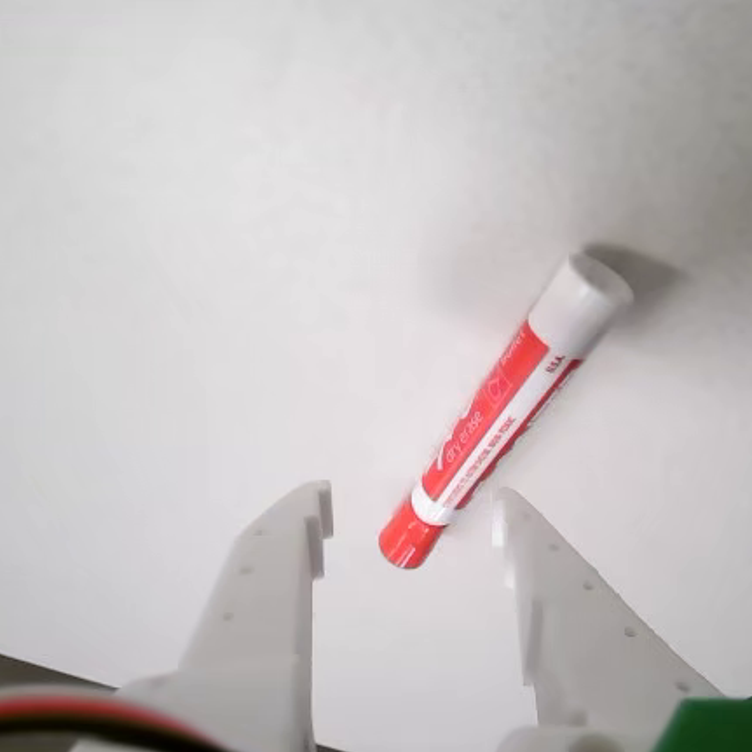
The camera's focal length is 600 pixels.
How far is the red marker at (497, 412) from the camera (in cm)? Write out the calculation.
True size ≈ 1.7 cm
Edges: (475, 395), (523, 433)
Size in the image = √((523 − 475)² + (433 − 395)²) = 61 px
Depth = focal length × true size / size in the image = 600 × 1.7 / 61 = 16.7 cm
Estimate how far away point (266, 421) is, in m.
0.20
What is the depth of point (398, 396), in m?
0.19
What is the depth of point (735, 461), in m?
0.19
